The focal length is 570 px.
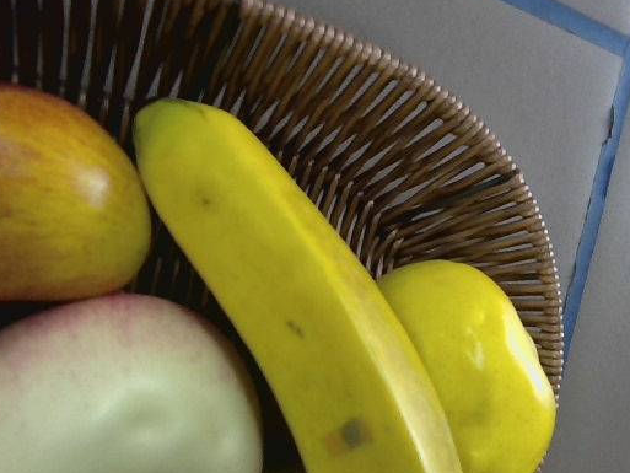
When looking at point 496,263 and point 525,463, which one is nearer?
point 525,463

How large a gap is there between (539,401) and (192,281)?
0.114 m

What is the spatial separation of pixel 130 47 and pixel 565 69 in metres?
0.187

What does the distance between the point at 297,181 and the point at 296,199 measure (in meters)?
0.066

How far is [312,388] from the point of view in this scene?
0.409ft

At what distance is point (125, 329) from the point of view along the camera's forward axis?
12.9cm

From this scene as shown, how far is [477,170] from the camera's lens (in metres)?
0.192

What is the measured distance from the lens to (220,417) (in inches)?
5.15

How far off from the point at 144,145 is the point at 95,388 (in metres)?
0.059

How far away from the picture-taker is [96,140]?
13.7 centimetres

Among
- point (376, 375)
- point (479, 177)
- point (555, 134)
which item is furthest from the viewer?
point (555, 134)

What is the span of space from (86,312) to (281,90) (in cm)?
8.5

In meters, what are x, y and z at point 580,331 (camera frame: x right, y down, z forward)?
(0.130, 0.046, 0.273)

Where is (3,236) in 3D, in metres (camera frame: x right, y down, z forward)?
(-0.066, 0.000, 0.125)

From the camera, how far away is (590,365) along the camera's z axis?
0.915ft

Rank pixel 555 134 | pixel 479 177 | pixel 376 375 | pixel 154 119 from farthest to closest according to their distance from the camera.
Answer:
pixel 555 134 → pixel 479 177 → pixel 154 119 → pixel 376 375

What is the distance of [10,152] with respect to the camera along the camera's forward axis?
12.3cm

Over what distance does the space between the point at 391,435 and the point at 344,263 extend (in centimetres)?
3.8

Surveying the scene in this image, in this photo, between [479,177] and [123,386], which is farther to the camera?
[479,177]

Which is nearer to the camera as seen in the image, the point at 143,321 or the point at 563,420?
the point at 143,321

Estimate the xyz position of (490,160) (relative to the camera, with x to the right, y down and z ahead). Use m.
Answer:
(0.059, -0.026, 0.187)

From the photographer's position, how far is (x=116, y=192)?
0.445 ft

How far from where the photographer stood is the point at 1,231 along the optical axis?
0.407 feet
